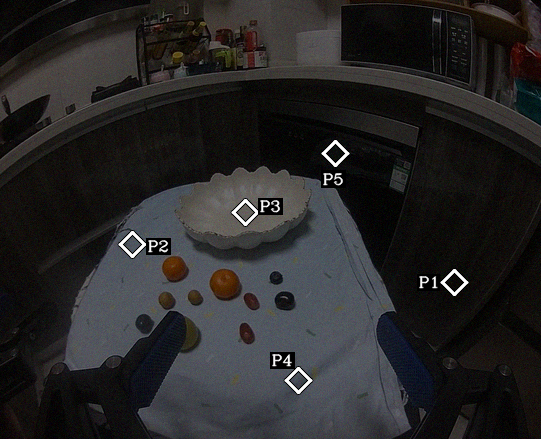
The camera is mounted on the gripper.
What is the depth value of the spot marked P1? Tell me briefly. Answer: 451mm or so.
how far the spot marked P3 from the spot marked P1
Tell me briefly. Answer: The distance is about 572mm.
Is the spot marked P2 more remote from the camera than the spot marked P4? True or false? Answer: True
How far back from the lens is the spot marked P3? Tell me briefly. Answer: Around 540mm.
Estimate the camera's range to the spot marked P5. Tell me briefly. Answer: The spot marked P5 sits about 640mm away.
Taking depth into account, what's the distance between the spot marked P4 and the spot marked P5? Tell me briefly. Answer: It comes to 585mm.
